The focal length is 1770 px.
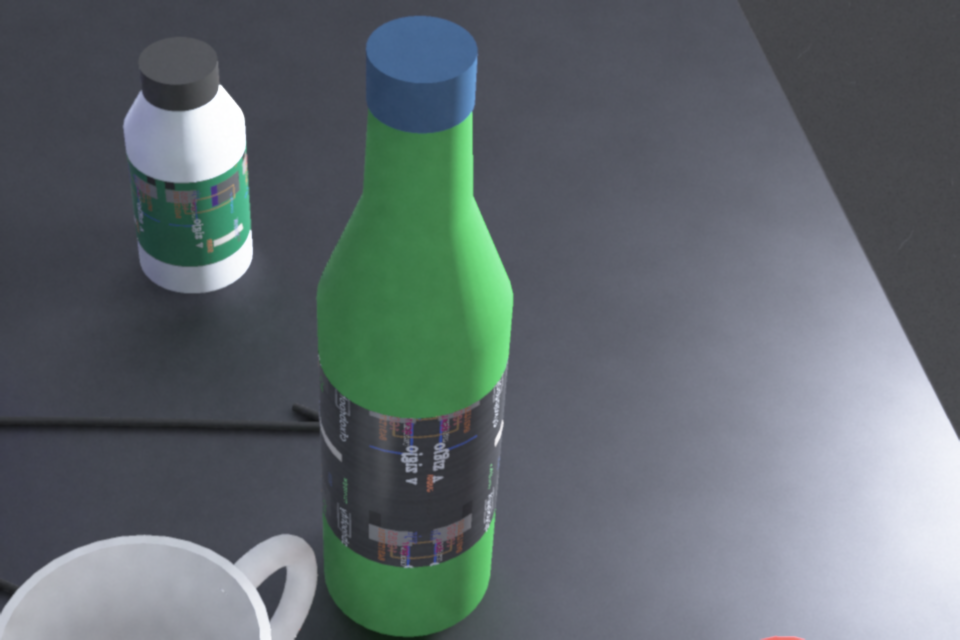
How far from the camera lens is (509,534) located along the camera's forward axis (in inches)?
25.70

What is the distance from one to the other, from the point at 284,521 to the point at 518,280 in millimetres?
159

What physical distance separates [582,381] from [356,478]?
6.55 inches

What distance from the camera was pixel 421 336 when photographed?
0.517 m

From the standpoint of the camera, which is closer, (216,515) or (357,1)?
(216,515)

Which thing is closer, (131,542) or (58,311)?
(131,542)

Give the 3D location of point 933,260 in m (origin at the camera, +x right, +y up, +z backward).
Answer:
(0.540, 0.071, -2.108)

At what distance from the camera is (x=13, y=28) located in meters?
0.855

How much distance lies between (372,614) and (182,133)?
20.2cm

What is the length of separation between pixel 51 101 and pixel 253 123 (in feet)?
0.310

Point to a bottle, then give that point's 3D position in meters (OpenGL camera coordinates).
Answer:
(188, 170), at (-0.113, 0.058, -0.687)

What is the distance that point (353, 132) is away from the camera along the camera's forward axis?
2.664 feet

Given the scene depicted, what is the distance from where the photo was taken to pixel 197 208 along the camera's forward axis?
70.1 centimetres

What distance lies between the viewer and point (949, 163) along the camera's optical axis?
7.340 feet

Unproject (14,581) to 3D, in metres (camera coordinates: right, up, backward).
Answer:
(-0.165, -0.093, -0.628)

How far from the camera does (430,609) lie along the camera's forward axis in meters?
0.610

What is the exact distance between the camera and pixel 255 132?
0.809 m

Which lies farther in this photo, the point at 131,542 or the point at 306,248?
the point at 306,248
